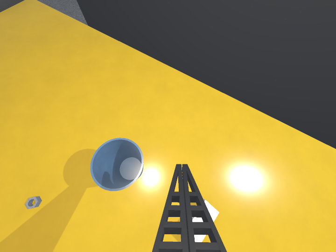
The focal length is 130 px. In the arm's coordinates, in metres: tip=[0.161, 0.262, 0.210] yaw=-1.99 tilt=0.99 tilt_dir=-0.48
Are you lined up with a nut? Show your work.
Nut: pixel (30, 202)
Where the gripper would land if lowered vertically: (168, 174)
Error right in the image ≈ -0.273 m
Error up in the image ≈ -0.056 m
Image right, in the arm's axes = (cos(yaw), sin(yaw)) = (cos(-1.99), sin(-1.99)) = (-0.407, -0.913)
Image up, in the arm's axes = (-sin(yaw), cos(yaw)) = (0.913, -0.407)
Move = error right · image right + error up · image up = -0.273 · (-0.407, -0.913) + (-0.056) · (0.913, -0.407) = (0.060, 0.272) m
Goal = tip + move = (0.161, 0.262) + (0.060, 0.272) = (0.221, 0.534) m
Length of the move = √(0.060² + 0.272²) = 0.279 m
Lined up (within 0.02 m)? 0.279 ≥ 0.02, so no
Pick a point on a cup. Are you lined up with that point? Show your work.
Cup: pixel (116, 164)
Where the gripper would land if lowered vertically: (168, 174)
Error right in the image ≈ -0.111 m
Error up in the image ≈ 0.017 m
Image right, in the arm's axes = (cos(yaw), sin(yaw)) = (cos(-1.99), sin(-1.99)) = (-0.407, -0.913)
Image up, in the arm's axes = (-sin(yaw), cos(yaw)) = (0.913, -0.407)
Move = error right · image right + error up · image up = -0.111 · (-0.407, -0.913) + 0.017 · (0.913, -0.407) = (0.061, 0.094) m
Goal = tip + move = (0.161, 0.262) + (0.061, 0.094) = (0.222, 0.356) m
Length of the move = √(0.061² + 0.094²) = 0.112 m
Lined up (within 0.02 m)? 0.112 ≥ 0.02, so no
